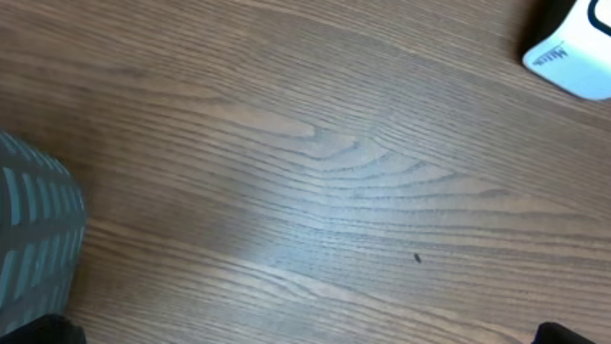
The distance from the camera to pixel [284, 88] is 0.395 metres.
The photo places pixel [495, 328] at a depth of 0.416 metres.
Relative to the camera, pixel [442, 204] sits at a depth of 0.413 metres.
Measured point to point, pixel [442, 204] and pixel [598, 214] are 0.158 metres apart.
